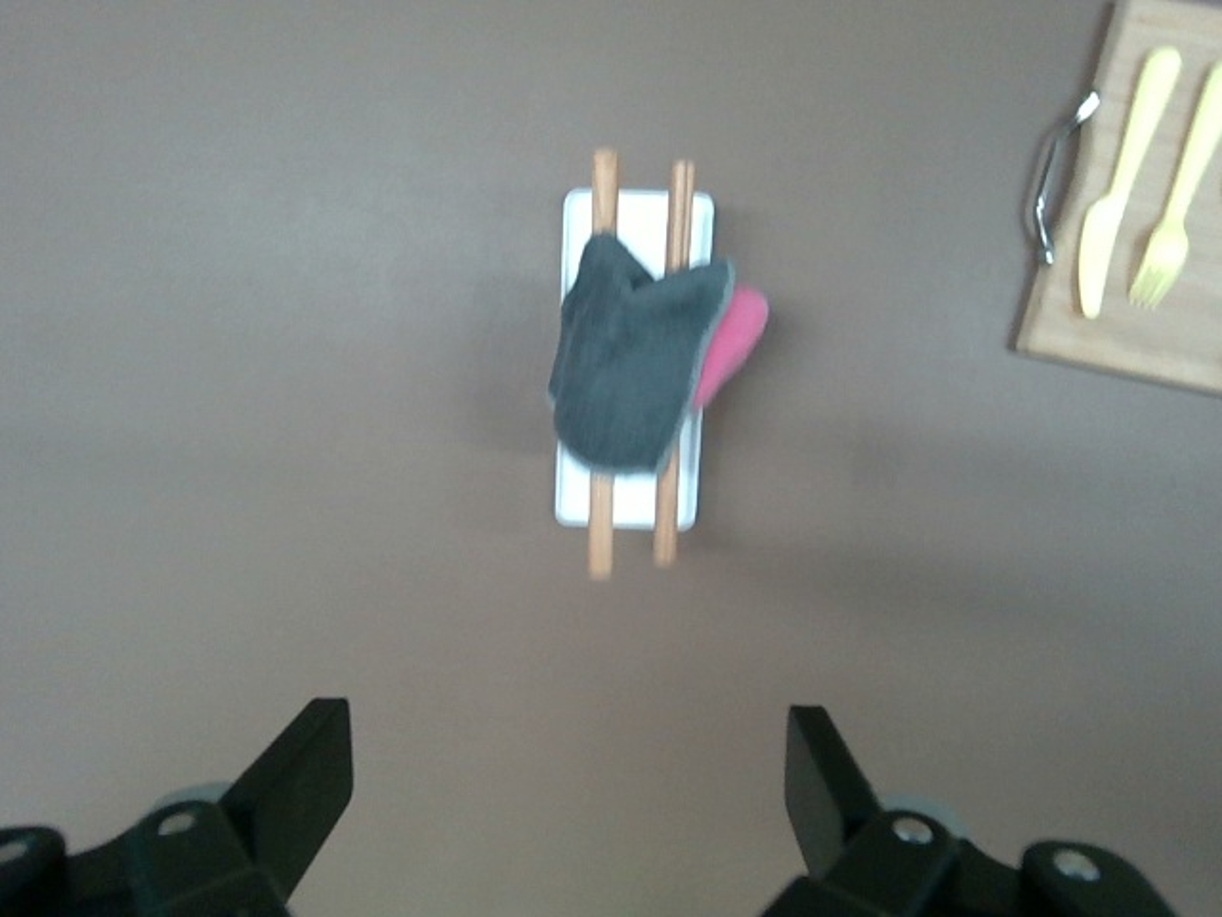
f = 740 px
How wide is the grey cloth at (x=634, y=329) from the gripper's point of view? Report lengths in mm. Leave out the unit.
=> 85
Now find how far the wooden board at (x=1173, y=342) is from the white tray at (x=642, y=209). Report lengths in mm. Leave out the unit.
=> 387
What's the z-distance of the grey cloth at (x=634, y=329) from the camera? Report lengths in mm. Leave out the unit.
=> 403
